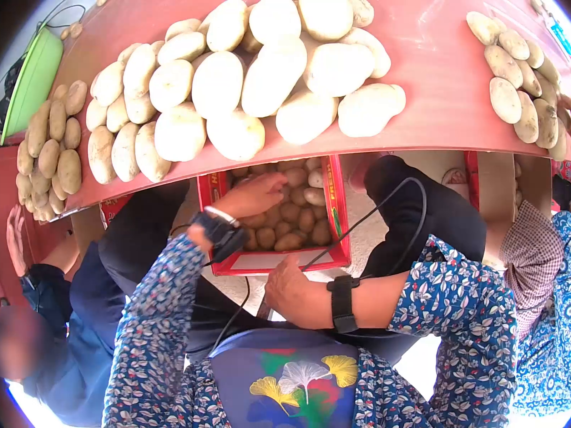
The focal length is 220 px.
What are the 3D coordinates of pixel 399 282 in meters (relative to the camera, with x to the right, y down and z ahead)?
(0.109, 0.066, 0.182)

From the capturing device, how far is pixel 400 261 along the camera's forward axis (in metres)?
0.241

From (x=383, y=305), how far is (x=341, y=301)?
0.043m

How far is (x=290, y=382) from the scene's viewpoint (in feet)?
0.635

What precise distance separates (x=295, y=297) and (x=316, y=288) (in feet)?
0.089

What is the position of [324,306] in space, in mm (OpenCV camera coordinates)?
(39, 94, 206)

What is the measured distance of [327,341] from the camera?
275mm

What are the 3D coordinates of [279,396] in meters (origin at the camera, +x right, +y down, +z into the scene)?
(-0.010, 0.197, 0.175)

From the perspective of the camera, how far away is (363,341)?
10.66 inches

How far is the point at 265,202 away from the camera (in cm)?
34.2

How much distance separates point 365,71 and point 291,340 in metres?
0.355

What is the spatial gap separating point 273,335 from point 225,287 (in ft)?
1.694

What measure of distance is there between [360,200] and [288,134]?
46.0 centimetres

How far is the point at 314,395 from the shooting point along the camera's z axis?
6.67 inches

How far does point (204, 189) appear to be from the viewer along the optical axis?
41.7 cm

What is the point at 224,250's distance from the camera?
33.3 centimetres

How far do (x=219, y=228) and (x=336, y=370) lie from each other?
237mm

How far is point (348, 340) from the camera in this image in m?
0.277
